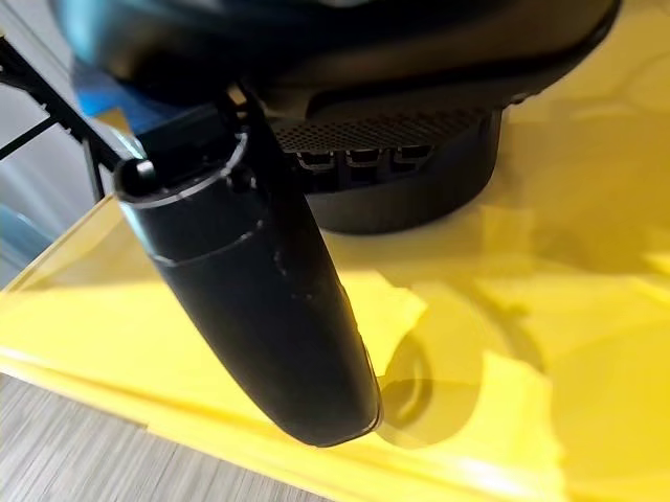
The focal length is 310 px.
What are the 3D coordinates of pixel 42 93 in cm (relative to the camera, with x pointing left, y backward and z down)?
(54.2, -59.4, -31.1)

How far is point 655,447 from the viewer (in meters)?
0.119

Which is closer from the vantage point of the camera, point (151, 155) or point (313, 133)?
point (151, 155)

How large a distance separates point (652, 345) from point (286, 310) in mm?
177

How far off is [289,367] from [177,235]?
0.112 feet

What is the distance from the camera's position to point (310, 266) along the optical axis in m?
0.062

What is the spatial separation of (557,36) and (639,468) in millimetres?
156

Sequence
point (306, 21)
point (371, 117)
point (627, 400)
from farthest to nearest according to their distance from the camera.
1. point (627, 400)
2. point (371, 117)
3. point (306, 21)

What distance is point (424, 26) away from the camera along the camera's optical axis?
0.146 feet

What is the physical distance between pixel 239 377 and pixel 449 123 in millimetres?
72

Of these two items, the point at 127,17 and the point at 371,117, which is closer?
the point at 127,17

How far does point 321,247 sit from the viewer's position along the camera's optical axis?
67 millimetres

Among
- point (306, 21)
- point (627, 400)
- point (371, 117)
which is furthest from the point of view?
point (627, 400)

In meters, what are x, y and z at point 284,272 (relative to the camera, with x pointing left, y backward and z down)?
(0.009, -0.058, 0.002)

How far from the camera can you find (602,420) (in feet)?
0.430

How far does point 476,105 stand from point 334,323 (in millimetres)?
52

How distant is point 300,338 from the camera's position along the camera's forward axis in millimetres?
64

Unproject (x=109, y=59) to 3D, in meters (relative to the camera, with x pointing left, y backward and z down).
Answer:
(0.035, -0.050, -0.031)

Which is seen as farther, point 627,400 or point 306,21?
point 627,400

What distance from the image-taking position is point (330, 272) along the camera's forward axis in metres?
0.068

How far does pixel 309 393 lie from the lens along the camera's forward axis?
2.77 inches

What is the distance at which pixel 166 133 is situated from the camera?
5.2 cm

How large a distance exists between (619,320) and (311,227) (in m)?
0.171
